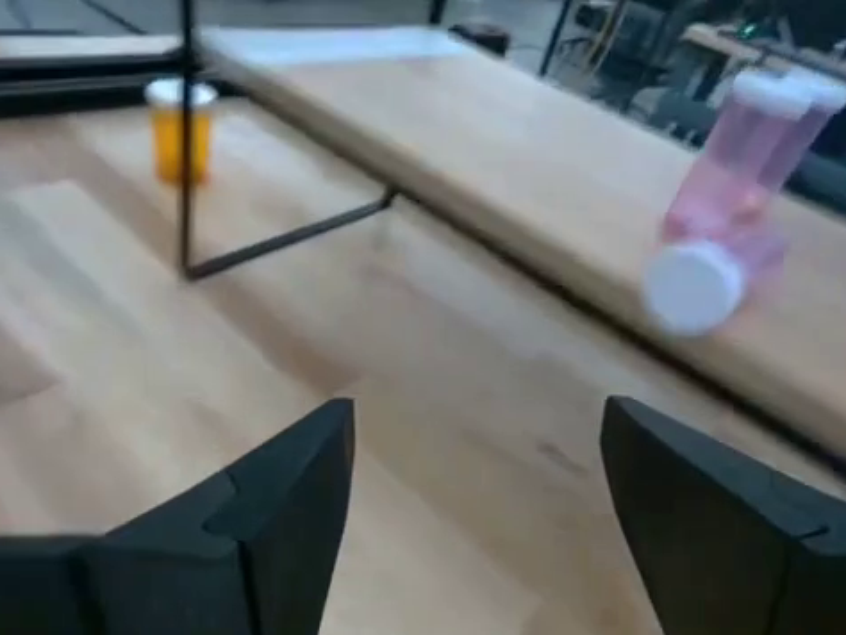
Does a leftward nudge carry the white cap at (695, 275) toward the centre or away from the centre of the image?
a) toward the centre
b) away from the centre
a) toward the centre
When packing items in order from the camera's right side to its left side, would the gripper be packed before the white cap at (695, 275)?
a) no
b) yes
a) no
